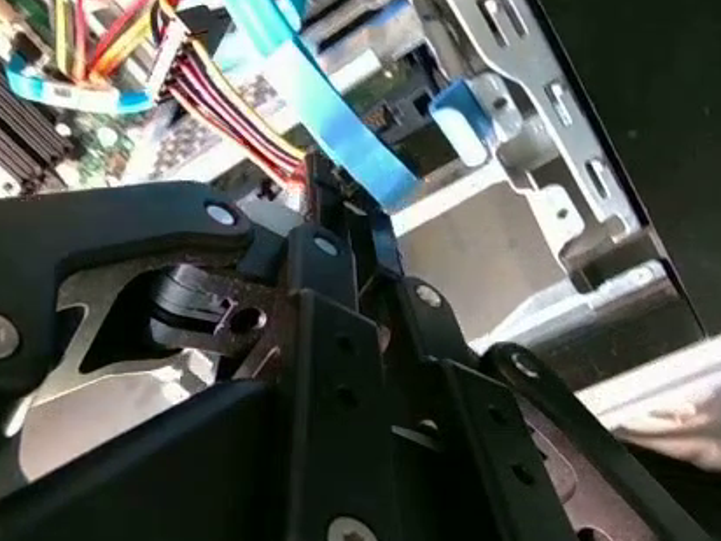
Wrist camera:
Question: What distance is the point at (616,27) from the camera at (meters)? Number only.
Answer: 0.133

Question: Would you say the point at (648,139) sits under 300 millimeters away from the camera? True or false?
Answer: True.

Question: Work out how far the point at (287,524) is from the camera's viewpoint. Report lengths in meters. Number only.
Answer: 0.065

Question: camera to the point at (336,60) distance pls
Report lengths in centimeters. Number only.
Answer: 17.2

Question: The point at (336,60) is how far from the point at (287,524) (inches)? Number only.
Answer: 5.2

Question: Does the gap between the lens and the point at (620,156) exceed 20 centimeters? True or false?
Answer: False.

